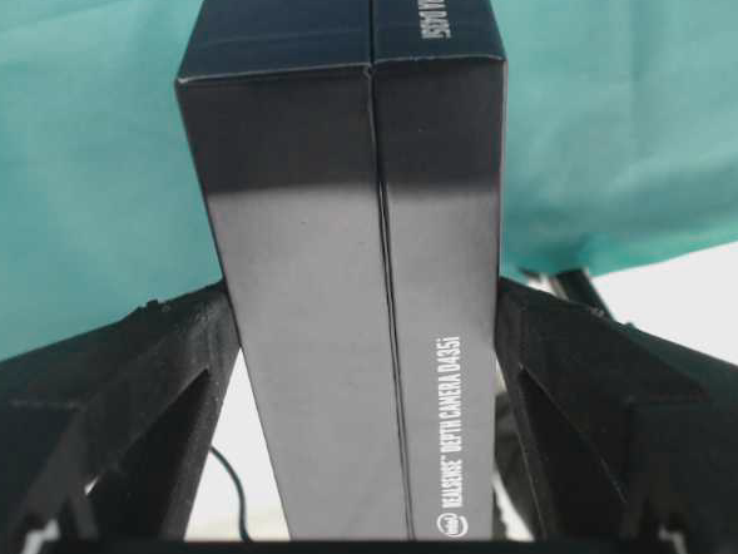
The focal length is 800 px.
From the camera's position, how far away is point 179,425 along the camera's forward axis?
0.451 feet

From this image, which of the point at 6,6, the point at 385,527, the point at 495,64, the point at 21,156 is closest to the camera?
the point at 495,64

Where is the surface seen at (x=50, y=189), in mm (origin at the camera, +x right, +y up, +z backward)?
(-192, 53, -477)

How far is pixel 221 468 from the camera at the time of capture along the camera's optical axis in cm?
60.3

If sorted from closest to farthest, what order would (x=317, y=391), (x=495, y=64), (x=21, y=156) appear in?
(x=495, y=64), (x=317, y=391), (x=21, y=156)

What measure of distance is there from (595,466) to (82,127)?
1.331 ft

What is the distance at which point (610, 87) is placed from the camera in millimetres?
485

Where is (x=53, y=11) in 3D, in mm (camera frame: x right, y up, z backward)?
(-170, 143, -424)

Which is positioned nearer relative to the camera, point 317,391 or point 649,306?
point 317,391

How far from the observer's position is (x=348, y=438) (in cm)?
17.3

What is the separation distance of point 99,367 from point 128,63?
37.4cm

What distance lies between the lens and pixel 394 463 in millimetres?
177

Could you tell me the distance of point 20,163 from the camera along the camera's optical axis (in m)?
0.467

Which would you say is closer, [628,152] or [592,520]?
[592,520]

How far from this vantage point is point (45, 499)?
0.090 m

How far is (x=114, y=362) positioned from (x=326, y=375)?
6.0 centimetres

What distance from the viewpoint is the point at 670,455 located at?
8.7 cm

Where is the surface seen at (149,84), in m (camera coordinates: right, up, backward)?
(-0.125, 0.110, -0.452)

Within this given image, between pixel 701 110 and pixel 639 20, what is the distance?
3.06 inches

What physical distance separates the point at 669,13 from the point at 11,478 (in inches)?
19.17

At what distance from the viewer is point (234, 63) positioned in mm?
123

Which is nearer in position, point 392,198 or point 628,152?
point 392,198

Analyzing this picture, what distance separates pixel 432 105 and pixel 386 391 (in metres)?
0.065
